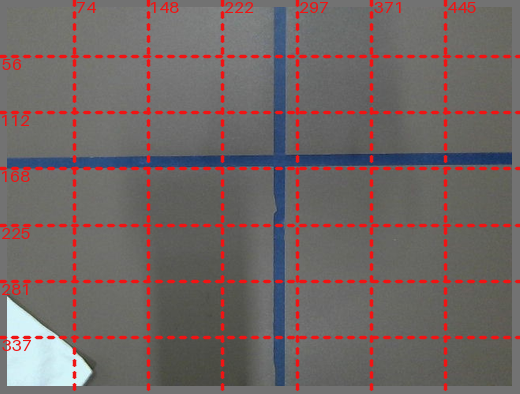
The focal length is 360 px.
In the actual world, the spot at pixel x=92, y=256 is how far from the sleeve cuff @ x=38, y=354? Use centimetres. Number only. 10.8
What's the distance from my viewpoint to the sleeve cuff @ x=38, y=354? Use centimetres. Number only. 34.1
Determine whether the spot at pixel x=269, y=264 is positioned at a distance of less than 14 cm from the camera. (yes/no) No
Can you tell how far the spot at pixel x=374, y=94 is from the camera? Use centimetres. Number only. 30.7
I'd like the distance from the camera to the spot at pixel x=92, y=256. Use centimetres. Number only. 33.4
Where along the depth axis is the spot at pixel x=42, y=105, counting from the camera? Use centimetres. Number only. 33.2
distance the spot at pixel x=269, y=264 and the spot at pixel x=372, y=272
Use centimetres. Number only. 8.9
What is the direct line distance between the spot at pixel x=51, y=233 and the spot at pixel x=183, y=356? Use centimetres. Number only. 16.5
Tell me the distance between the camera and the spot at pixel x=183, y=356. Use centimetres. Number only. 33.1
